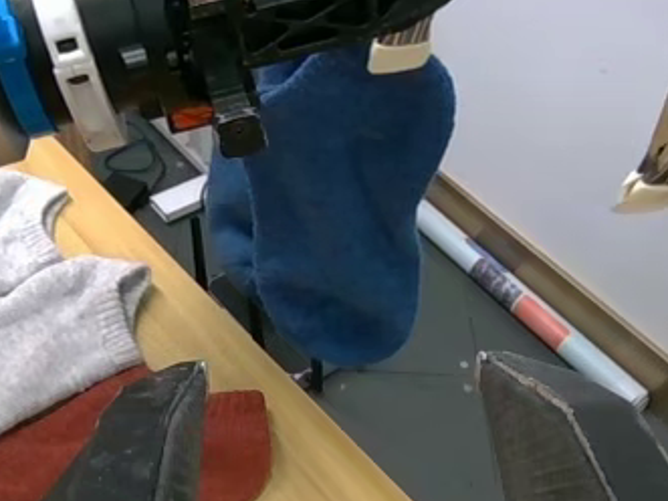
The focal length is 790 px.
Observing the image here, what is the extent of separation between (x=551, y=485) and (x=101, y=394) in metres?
0.332

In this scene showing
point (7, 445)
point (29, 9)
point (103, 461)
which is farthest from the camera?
point (7, 445)

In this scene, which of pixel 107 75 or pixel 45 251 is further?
pixel 45 251

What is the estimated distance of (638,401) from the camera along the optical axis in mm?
1145

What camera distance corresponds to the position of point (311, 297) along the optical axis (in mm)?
429

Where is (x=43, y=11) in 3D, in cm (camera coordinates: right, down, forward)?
(-8.0, -6.6, 21.6)

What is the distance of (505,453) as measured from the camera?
0.318ft

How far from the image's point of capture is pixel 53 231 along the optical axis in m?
0.463

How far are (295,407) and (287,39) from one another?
0.207 meters

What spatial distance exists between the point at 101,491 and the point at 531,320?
1220 mm

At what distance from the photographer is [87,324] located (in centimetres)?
40.6

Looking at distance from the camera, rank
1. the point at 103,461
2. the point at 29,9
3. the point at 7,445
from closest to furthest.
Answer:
1. the point at 103,461
2. the point at 29,9
3. the point at 7,445

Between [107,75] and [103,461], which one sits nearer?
[103,461]

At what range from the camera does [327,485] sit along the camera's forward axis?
361 mm

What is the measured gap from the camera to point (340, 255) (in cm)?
41.1

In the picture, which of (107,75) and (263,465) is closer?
(107,75)

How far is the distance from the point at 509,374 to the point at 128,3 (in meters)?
0.171

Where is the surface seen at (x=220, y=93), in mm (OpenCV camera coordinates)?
(-33, -46, 234)

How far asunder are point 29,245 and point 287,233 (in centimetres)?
15.6

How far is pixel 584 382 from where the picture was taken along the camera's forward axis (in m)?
0.086

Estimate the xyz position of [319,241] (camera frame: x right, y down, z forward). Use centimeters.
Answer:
(-0.8, -0.4, 40.5)

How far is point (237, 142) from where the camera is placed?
0.239m

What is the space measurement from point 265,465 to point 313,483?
0.079 feet
